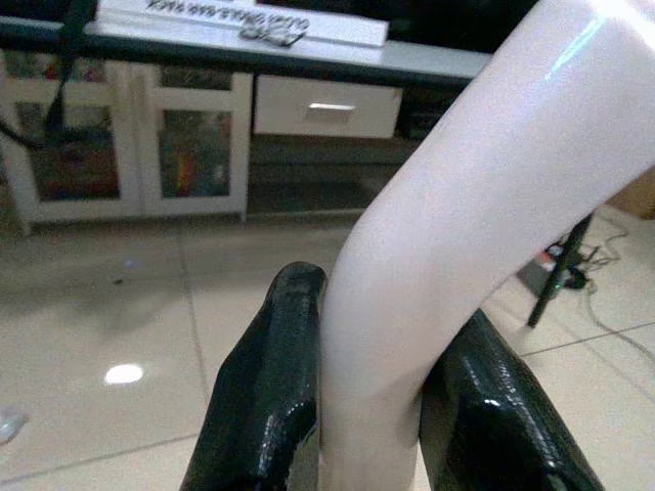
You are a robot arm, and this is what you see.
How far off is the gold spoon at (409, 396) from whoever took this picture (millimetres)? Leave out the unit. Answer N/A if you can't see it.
N/A
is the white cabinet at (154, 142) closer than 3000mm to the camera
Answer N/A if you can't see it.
yes
